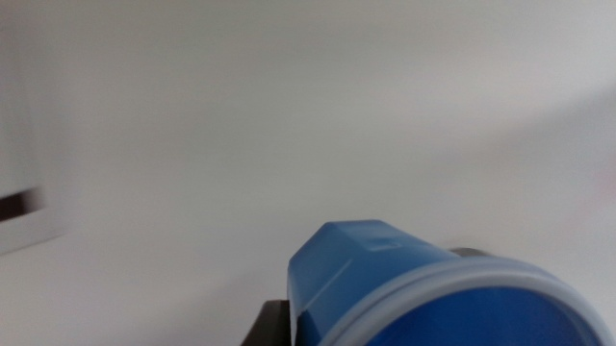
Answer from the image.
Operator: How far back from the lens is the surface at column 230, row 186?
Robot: 271 mm
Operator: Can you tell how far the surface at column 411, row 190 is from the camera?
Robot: 301 mm
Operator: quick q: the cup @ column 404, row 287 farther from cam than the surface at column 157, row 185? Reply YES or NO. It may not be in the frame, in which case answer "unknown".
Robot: NO
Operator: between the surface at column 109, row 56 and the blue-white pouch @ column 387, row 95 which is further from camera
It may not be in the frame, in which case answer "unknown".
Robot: unknown
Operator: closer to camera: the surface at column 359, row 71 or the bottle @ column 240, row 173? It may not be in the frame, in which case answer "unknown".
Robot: unknown
